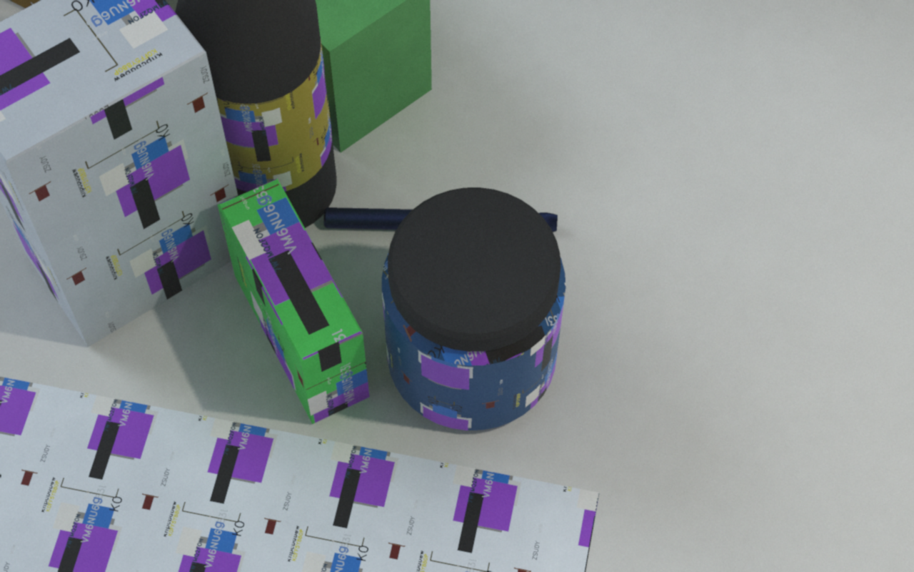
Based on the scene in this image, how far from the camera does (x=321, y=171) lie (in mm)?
790

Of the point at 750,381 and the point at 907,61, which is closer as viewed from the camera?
the point at 750,381

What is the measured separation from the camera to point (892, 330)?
31.24 inches

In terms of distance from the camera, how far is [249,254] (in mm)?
732

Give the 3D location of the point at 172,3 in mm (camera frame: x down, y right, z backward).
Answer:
(-148, -149, -880)

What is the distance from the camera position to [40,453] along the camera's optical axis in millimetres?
763

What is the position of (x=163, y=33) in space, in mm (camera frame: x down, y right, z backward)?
(-101, -117, -669)

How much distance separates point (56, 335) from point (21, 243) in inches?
1.84

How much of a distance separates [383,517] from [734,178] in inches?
9.68

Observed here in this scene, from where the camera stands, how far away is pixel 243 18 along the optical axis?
67.5 centimetres

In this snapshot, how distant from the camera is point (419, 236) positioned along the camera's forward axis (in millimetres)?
706

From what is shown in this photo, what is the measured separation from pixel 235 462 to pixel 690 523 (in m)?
0.21

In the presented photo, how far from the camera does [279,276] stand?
0.73 meters

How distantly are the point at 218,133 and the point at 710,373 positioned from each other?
253 mm

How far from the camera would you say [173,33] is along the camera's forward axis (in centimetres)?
66.9

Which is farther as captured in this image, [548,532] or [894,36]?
[894,36]

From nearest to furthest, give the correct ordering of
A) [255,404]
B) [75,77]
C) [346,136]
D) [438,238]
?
[75,77] → [438,238] → [255,404] → [346,136]

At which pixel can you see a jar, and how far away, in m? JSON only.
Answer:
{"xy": [473, 307], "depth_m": 0.690}
